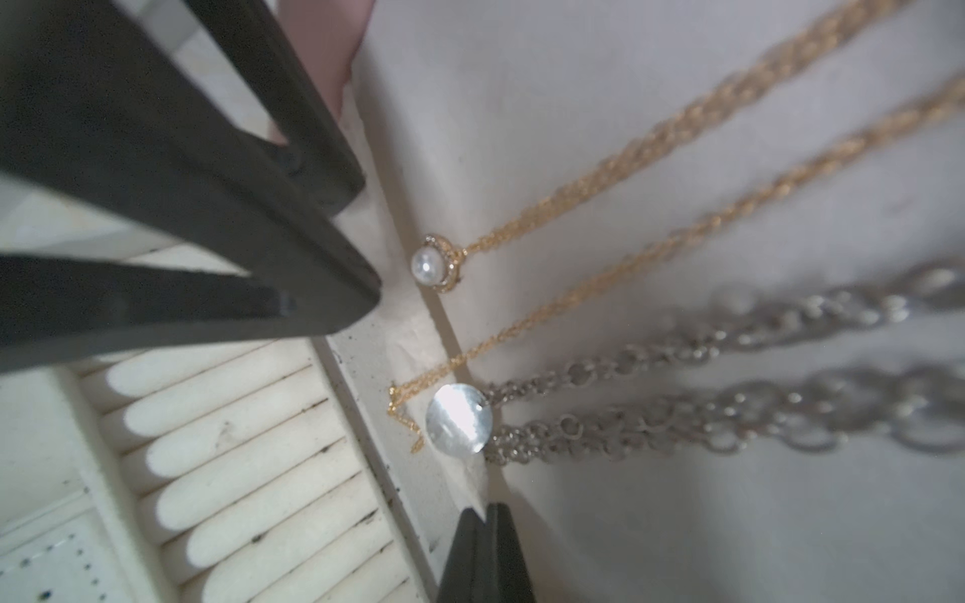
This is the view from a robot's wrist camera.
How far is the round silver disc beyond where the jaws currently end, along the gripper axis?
0.8 cm.
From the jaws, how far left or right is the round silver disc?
Left 0.6 cm.
